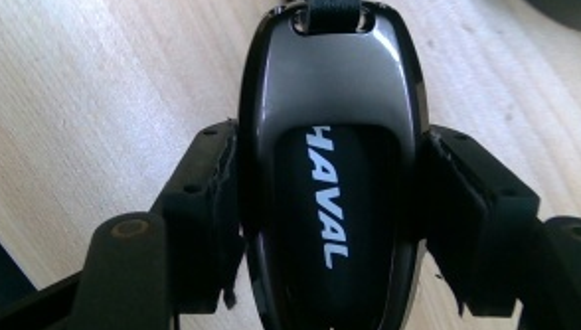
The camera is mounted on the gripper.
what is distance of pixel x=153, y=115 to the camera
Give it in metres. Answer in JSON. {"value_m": 0.176}
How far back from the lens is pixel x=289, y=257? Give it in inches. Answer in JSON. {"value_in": 3.6}
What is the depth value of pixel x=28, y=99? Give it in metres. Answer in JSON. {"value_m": 0.171}
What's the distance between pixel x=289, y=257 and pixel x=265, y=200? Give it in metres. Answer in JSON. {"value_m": 0.014}
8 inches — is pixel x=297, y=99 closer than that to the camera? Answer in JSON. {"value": true}
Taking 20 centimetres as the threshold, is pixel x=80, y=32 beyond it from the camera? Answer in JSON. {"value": false}
